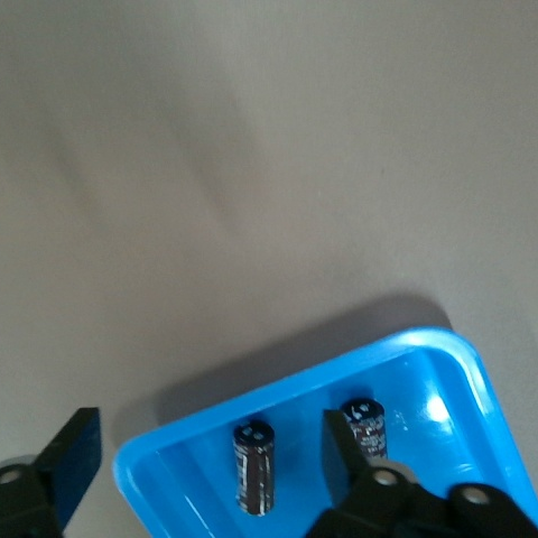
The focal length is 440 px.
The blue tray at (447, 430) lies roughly 8.8 inches from the fingertips.
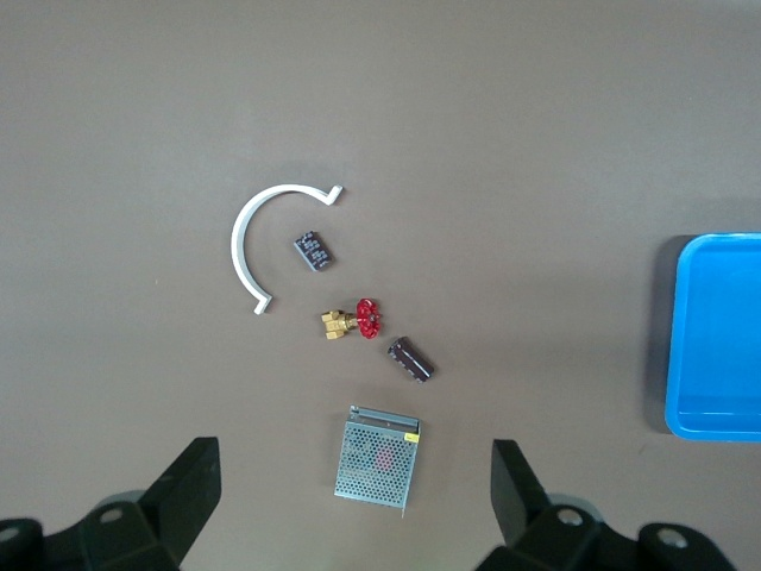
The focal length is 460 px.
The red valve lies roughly 16.4 inches from the fingertips.
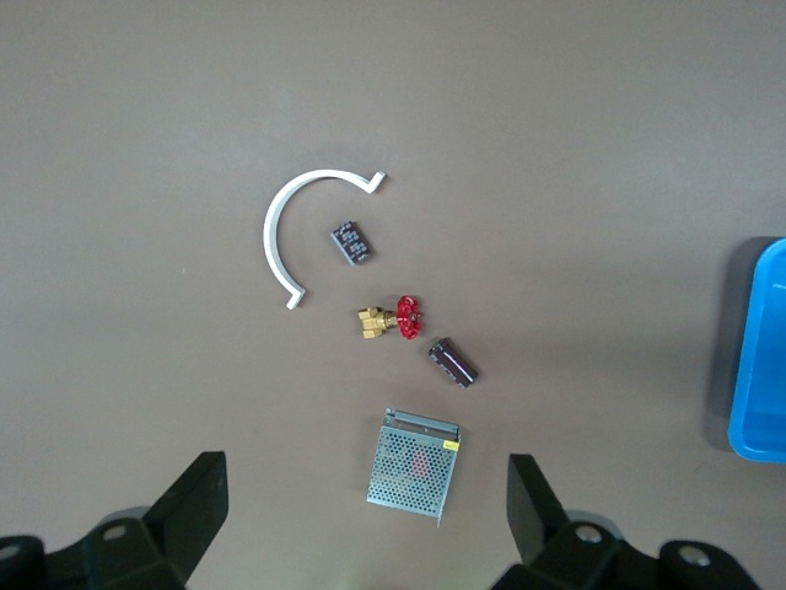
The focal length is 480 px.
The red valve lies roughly 15.4 inches from the fingertips.
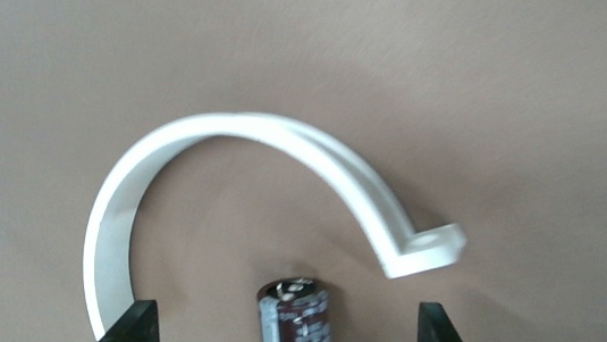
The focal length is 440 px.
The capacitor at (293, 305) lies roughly 0.7 inches from the fingertips.
